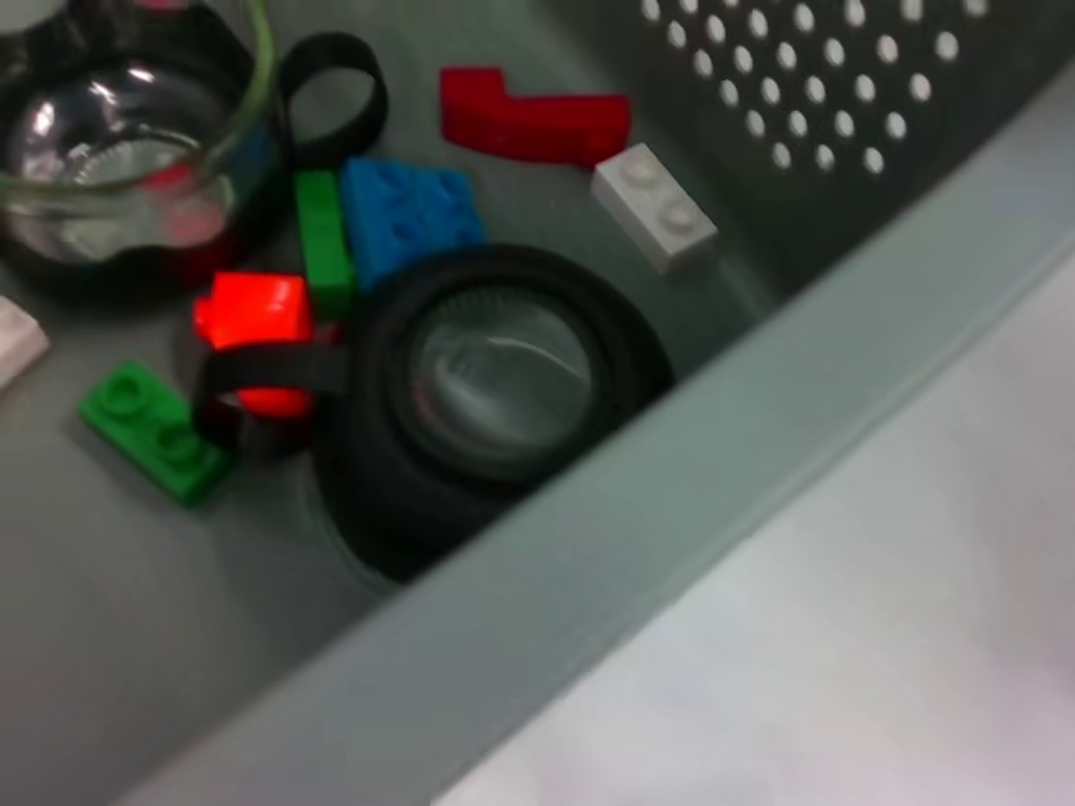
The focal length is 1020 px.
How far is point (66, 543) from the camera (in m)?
0.221
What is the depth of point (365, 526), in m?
0.194
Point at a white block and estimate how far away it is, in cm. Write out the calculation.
Position in the image: (644, 197)
Endpoints: (612, 160), (691, 254)
Size in pixels = sqrt((691 - 612)^2 + (254 - 160)^2) = 123 px
Real size: about 3.2 cm
Distance = focal length * real size / size in pixels = 1020 * 3.2 / 123 = 26.5 cm
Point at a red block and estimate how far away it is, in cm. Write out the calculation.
Position in the image: (576, 130)
Endpoints: (442, 101), (627, 140)
Size in pixels = sqrt((627 - 442)^2 + (140 - 101)^2) = 189 px
Real size: about 5.0 cm
Distance = focal length * real size / size in pixels = 1020 * 5.0 / 189 = 27.0 cm
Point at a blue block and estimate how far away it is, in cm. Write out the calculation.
Position in the image: (409, 214)
Endpoints: (346, 227), (472, 197)
Size in pixels = sqrt((472 - 346)^2 + (227 - 197)^2) = 130 px
Real size: about 3.2 cm
Distance = focal length * real size / size in pixels = 1020 * 3.2 / 130 = 25.1 cm
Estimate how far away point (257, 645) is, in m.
0.216
